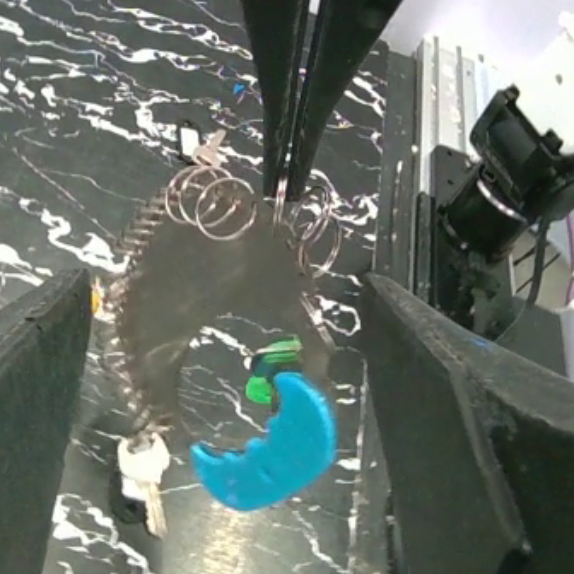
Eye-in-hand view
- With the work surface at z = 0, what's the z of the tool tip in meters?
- Around 0.255 m.
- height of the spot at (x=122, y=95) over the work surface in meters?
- Around 0.000 m.
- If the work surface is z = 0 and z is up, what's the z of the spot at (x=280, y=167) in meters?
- Around 0.236 m.
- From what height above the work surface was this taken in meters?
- Around 0.375 m.
